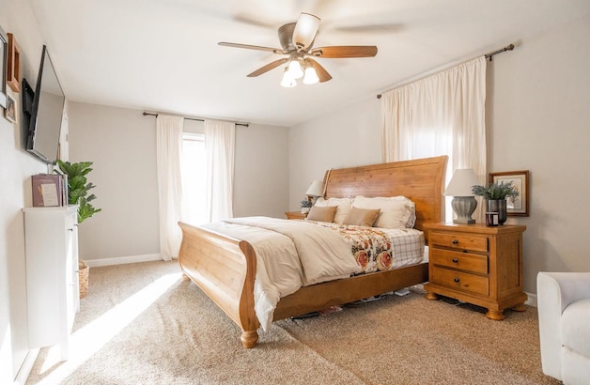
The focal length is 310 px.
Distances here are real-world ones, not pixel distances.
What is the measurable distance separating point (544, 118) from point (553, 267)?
4.38 feet

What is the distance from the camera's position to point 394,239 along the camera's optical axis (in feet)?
10.3

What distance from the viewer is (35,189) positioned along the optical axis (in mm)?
2135

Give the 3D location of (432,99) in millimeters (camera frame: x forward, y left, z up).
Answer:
(3661, -1629, 1106)

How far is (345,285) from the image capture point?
2710 millimetres

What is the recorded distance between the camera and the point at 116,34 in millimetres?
2740

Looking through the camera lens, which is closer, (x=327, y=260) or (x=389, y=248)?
(x=327, y=260)

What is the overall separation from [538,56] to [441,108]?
37.4 inches

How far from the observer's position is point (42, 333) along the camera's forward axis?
6.42 ft

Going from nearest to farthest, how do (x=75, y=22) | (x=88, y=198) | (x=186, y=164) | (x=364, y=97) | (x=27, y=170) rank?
(x=27, y=170) < (x=75, y=22) < (x=88, y=198) < (x=364, y=97) < (x=186, y=164)

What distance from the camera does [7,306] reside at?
1622 mm

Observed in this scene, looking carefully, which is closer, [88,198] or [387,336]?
[387,336]

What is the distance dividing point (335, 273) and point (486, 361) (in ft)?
3.73

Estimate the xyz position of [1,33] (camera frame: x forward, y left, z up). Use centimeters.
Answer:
(162, 154, 84)

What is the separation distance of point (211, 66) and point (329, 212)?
2.29 meters

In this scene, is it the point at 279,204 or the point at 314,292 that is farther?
the point at 279,204

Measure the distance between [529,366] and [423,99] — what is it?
2895mm

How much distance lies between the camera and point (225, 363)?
1.98 metres

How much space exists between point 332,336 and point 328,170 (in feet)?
11.2

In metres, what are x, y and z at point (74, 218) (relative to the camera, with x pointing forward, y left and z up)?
(2.69, 1.93, -0.23)

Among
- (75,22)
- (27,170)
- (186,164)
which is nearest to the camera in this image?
(27,170)

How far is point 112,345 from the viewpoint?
226cm

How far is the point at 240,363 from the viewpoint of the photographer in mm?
1974
